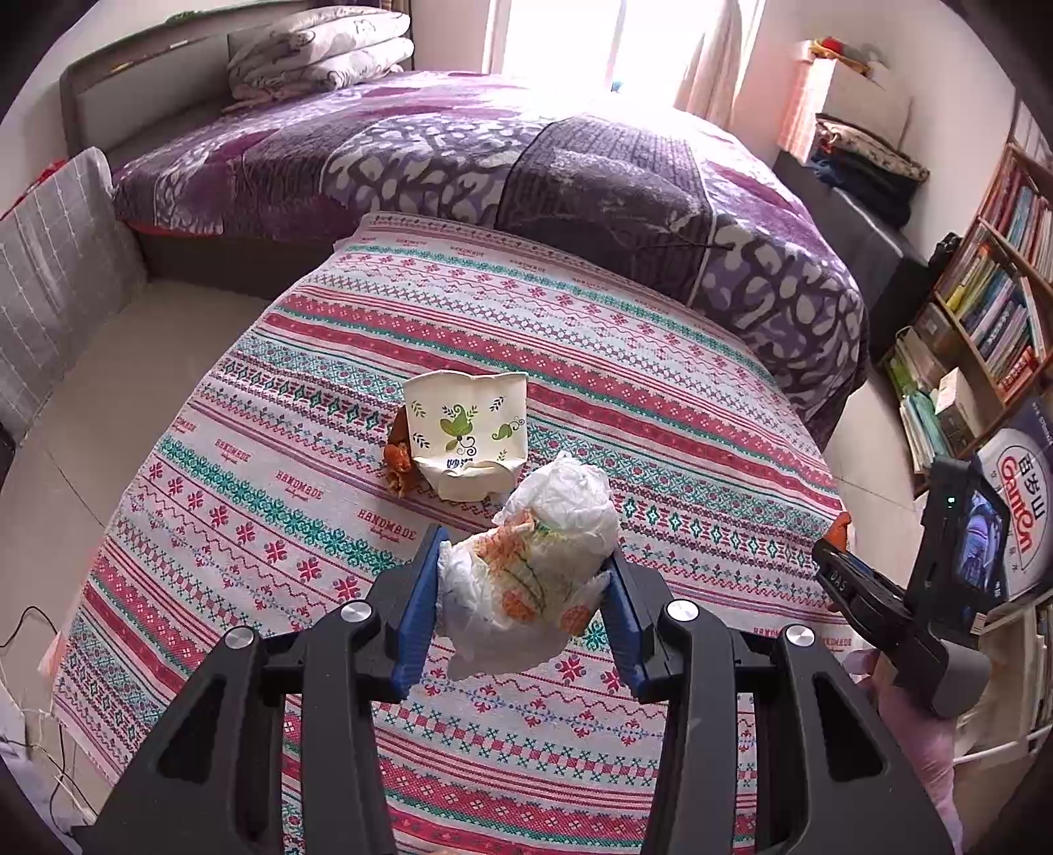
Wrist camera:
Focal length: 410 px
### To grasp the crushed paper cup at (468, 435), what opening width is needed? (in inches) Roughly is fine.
3 inches

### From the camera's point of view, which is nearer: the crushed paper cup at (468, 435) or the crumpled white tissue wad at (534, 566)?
The crumpled white tissue wad

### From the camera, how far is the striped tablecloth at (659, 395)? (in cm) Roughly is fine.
33 centimetres

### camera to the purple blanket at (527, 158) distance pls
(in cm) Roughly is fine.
44 centimetres

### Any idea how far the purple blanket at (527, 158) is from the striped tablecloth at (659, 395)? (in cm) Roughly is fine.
36 centimetres

